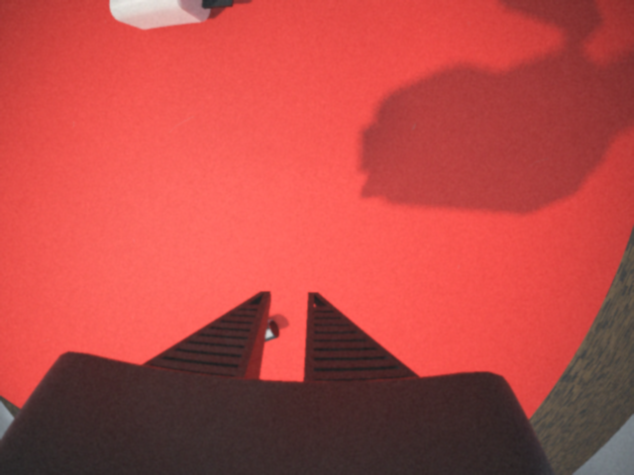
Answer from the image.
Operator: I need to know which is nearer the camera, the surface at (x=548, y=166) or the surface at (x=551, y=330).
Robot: surface at (x=548, y=166)
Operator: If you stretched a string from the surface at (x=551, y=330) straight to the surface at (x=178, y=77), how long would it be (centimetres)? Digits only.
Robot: 35.6
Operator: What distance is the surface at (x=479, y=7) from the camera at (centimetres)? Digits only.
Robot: 12.7
